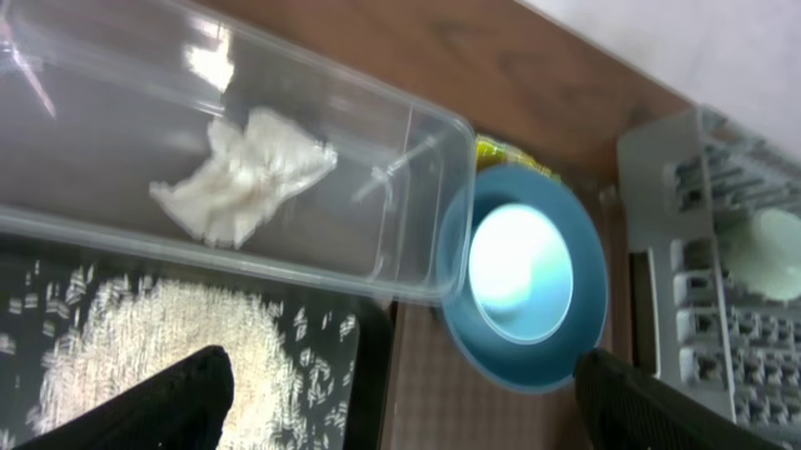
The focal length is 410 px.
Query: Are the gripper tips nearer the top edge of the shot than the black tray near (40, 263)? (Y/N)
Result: N
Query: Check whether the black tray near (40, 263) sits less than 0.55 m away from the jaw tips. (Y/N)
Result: Y
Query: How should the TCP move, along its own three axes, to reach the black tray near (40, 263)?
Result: 0.220 m to the left, 0.056 m down, 0.138 m forward
